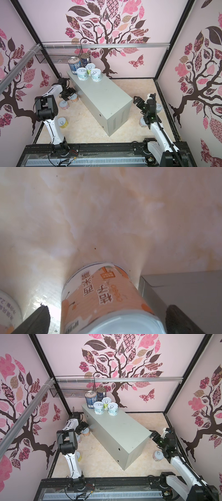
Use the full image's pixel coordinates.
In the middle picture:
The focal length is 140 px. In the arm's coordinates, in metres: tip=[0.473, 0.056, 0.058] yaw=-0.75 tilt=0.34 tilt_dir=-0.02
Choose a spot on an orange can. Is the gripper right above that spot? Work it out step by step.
Orange can: at (105, 304)
Going straight down, the gripper lands at: (105, 315)
Error right in the image ≈ 0.000 m
Error up in the image ≈ 0.012 m
Image right, in the arm's axes = (cos(yaw), sin(yaw)) = (cos(-0.75), sin(-0.75)) = (0.732, -0.682)
Image up, in the arm's axes = (-sin(yaw), cos(yaw)) = (0.682, 0.732)
Move = error right × image right + error up × image up = 0.000 × (0.732, -0.682) + 0.012 × (0.682, 0.732) = (0.008, 0.009) m
Target = tip + move = (0.473, 0.056) + (0.008, 0.009) = (0.481, 0.065) m
Length of the move = √(0.008² + 0.009²) = 0.012 m
Lined up (within 0.02 m)? 0.012 < 0.02, so yes
